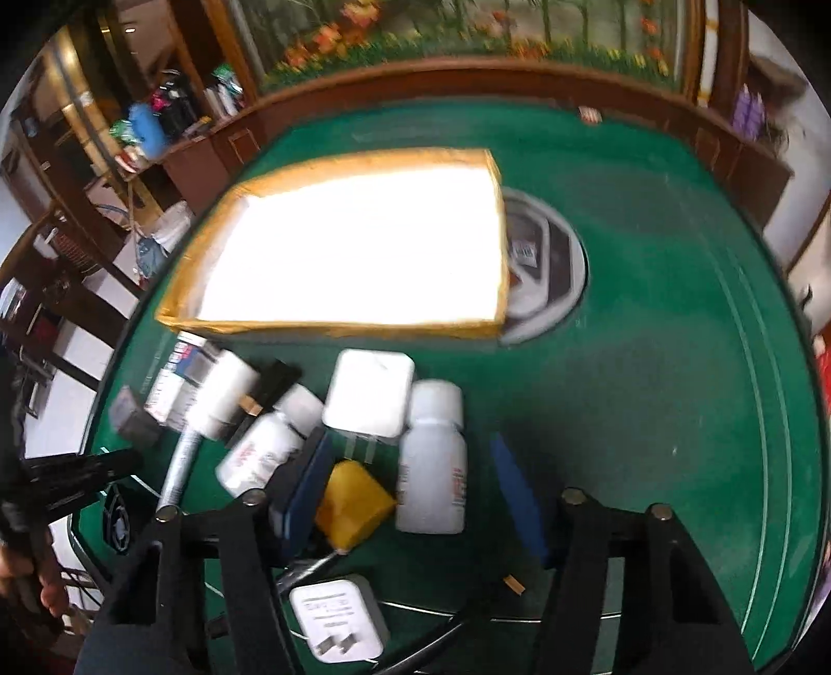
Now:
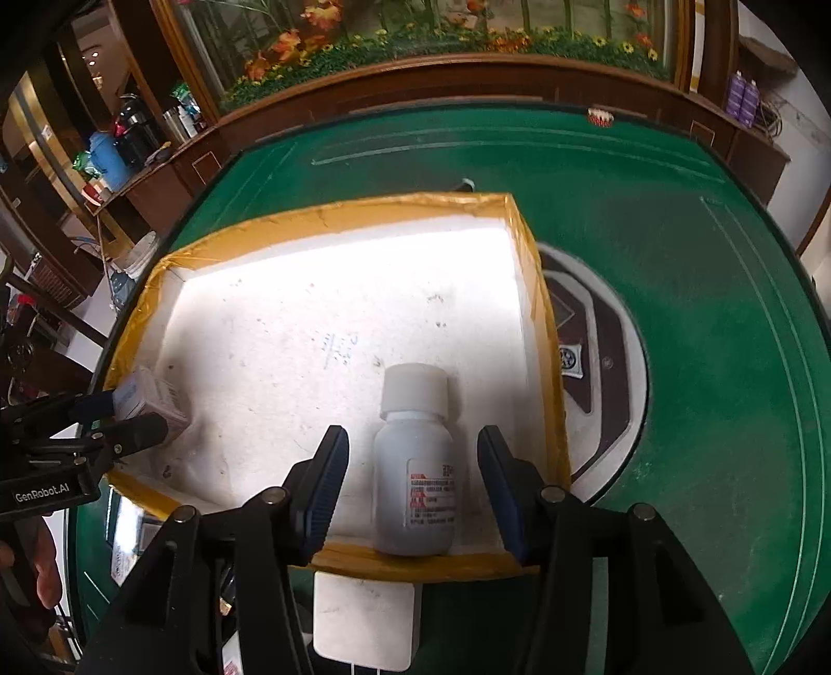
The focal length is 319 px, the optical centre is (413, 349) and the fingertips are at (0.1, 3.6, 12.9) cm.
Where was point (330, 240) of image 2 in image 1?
[368, 178]
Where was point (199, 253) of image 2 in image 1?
[270, 184]
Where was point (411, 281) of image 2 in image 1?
[420, 203]
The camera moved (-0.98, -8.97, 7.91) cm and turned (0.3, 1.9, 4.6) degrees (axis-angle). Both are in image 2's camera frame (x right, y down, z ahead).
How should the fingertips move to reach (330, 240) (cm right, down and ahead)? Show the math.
In image 1: (368, 178)
Lens distortion: too large to triangulate
Depth by eye: about 20.3 cm
Right of the camera: about -5.6 cm
Down from the camera: about -7.4 cm
From the fingertips = (right, down, depth) - fingertips = (-5.6, -7.4, 20.3) - (0.1, 3.6, 12.9) = (-5.7, -11.0, 7.4) cm
Between the fingers? no
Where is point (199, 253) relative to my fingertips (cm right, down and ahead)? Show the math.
In image 1: (270, 184)
Lens distortion: too large to triangulate
Depth by eye: about 20.9 cm
Right of the camera: about -17.5 cm
Down from the camera: about -7.8 cm
From the fingertips = (right, down, depth) - fingertips = (-17.5, -7.8, 20.9) - (0.1, 3.6, 12.9) = (-17.6, -11.4, 8.0) cm
Between the fingers? no
